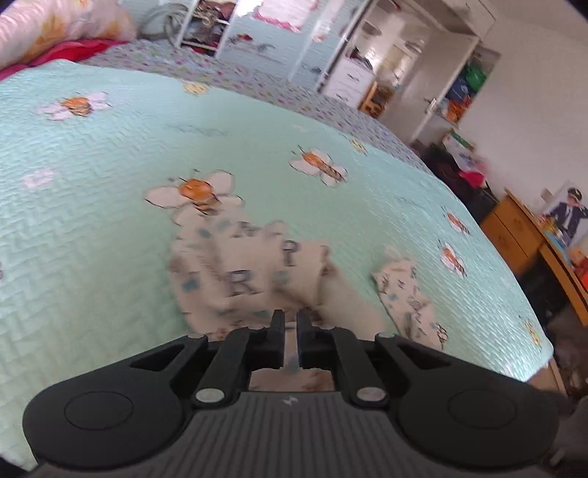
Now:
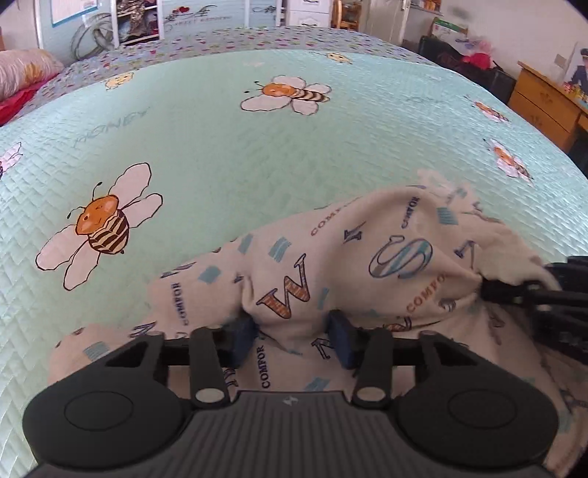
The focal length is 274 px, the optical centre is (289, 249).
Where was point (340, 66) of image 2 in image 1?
[357, 154]
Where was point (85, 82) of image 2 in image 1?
[160, 69]
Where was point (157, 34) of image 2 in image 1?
[215, 48]
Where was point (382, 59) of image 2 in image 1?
[389, 157]
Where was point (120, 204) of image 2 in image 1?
[213, 191]
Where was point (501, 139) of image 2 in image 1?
[453, 244]
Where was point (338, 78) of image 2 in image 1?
[353, 166]
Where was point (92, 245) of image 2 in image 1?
[195, 206]
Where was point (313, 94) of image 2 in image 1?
[335, 172]
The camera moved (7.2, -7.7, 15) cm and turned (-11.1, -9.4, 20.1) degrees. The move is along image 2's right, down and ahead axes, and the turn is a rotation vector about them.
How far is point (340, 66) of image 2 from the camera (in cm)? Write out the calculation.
In image 1: (357, 154)
Lens distortion: too large to triangulate
Depth by eye ≈ 53.9 cm
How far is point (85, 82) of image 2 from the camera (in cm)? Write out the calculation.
In image 1: (160, 69)
Lens distortion: too large to triangulate
Depth by eye ≈ 52.9 cm
